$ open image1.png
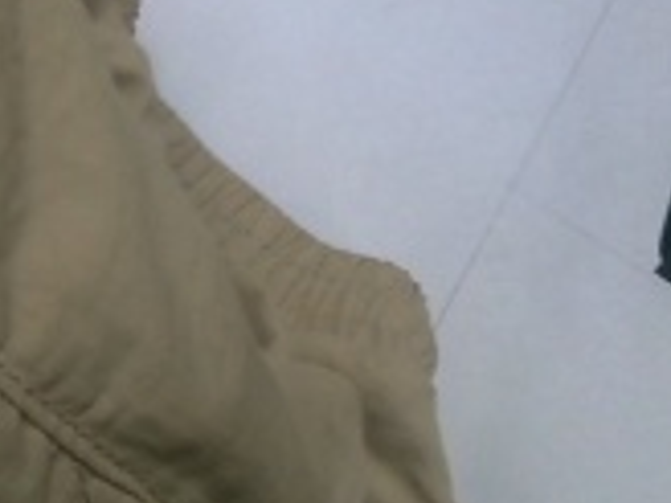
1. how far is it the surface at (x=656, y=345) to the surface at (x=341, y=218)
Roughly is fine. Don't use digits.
Four inches
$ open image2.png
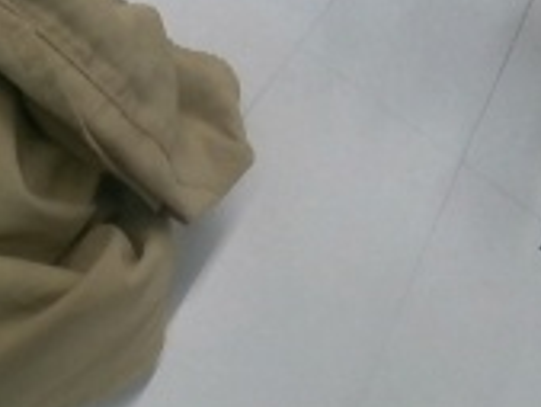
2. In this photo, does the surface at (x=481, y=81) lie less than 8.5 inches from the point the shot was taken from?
No
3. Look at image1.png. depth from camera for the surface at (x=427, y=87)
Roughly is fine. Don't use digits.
Eleven inches
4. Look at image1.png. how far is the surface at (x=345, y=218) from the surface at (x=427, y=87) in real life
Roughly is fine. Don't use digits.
Two inches
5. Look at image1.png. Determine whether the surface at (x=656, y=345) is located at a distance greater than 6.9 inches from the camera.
Yes
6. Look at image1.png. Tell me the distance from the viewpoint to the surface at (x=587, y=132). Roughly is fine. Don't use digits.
Eleven inches
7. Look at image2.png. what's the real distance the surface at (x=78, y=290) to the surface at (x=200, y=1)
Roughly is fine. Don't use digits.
Seven inches
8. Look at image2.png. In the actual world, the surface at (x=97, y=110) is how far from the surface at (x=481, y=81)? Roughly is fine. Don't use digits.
Ten inches
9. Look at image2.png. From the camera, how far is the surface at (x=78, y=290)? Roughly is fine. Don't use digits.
Six inches
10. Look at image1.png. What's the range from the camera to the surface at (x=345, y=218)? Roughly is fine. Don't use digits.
Nine inches
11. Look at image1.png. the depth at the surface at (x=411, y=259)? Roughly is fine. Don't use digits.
Nine inches
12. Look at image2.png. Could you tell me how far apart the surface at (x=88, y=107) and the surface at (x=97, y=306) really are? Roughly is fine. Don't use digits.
Two inches
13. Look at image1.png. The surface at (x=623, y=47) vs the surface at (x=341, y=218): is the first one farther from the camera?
Yes
